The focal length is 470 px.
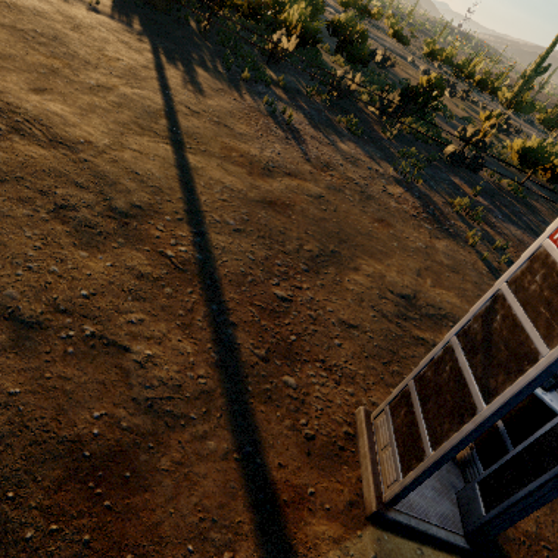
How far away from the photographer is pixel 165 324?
4678 millimetres

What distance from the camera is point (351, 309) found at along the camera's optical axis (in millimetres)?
6627

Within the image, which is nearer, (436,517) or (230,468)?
(230,468)

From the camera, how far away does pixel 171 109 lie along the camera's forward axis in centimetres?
927

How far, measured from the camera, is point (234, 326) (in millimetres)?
5127

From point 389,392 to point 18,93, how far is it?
675 cm

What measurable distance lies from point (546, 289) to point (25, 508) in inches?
149

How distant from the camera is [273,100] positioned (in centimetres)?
1268

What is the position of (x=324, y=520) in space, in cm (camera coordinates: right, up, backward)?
(35, -195, -383)

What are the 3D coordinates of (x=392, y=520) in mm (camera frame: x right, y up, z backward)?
(920, -2007, -4004)

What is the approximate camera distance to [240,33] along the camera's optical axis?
64.4 ft

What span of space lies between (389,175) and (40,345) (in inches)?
431

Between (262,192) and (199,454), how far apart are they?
543 centimetres

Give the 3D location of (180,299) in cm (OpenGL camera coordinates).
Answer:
(-110, -23, -509)

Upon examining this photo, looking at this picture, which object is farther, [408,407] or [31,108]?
[31,108]

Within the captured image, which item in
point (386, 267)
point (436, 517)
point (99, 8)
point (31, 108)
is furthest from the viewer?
point (99, 8)

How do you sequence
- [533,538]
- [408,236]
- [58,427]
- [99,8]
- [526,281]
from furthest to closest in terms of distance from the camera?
1. [99,8]
2. [408,236]
3. [533,538]
4. [526,281]
5. [58,427]

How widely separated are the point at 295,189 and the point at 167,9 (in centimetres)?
1047

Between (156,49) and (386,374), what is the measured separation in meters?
10.5

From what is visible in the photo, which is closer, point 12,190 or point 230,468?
point 230,468

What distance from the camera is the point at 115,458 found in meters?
3.37

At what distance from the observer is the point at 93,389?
3.71m

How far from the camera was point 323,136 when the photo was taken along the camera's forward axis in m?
13.1
